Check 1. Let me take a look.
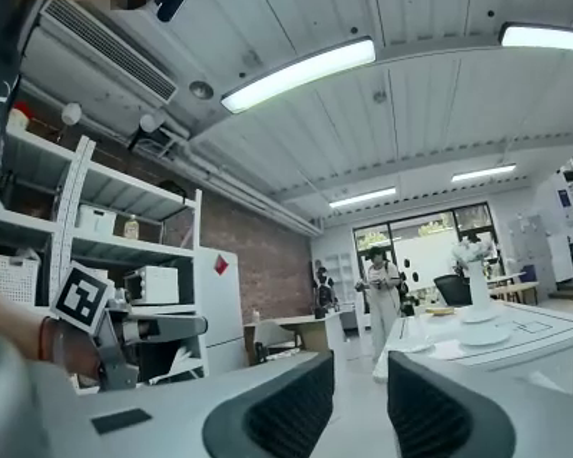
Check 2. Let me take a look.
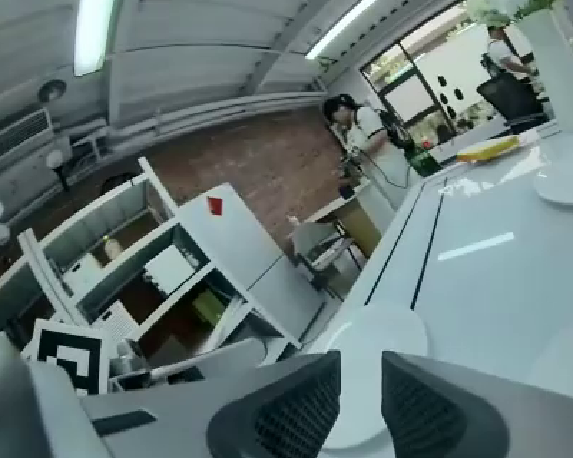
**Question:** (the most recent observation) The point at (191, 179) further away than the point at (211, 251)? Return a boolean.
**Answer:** true

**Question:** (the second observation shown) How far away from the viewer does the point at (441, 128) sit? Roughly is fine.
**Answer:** 3.2 m

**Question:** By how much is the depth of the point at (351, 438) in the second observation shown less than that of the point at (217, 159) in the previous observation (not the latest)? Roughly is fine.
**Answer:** 2.9 m

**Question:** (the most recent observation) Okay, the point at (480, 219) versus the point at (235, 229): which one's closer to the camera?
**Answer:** the point at (480, 219)

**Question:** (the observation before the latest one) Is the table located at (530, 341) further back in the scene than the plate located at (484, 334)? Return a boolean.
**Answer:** false

